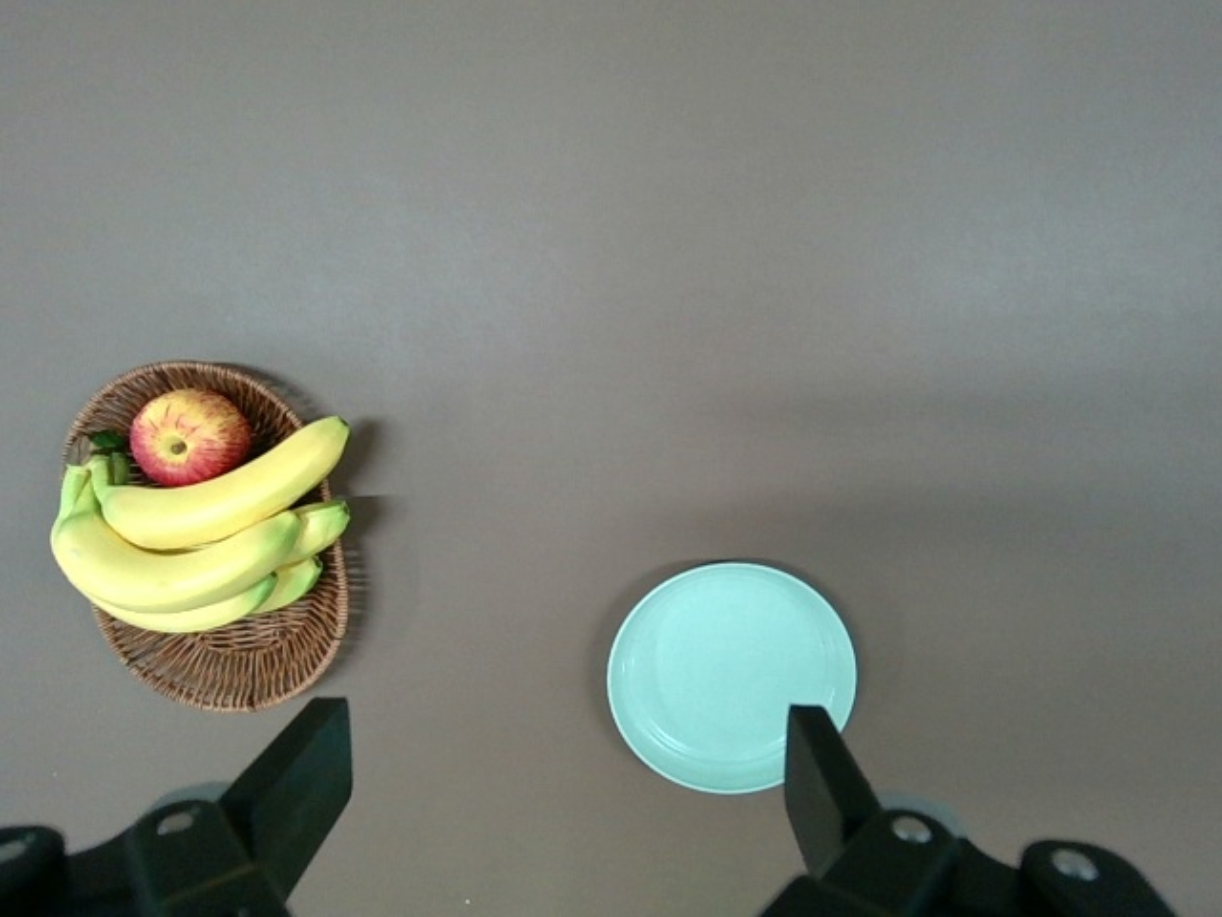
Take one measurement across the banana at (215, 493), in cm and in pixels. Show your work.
Real size ≈ 16.3 cm
Edges: (107, 522), (336, 462)
Size in pixels = √((336 − 107)² + (522 − 462)²) = 237 px
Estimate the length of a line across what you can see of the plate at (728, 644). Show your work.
Real size ≈ 20.0 cm
Edges: (638, 757), (818, 594)
Size in pixels = √((818 − 638)² + (757 − 594)²) = 243 px
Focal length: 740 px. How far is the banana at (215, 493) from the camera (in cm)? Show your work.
Distance = focal length × real size / size in pixels = 740 × 16.3 / 237 = 50.9 cm
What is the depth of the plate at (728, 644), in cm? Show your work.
Distance = focal length × real size / size in pixels = 740 × 20.0 / 243 = 60.9 cm
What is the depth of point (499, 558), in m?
0.601
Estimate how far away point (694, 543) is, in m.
0.597
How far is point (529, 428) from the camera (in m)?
0.582
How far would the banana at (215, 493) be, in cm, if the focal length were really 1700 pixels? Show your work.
Distance = focal length × real size / size in pixels = 1700 × 16.3 / 237 = 116.9 cm
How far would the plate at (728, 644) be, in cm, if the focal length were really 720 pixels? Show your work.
Distance = focal length × real size / size in pixels = 720 × 20.0 / 243 = 59.3 cm
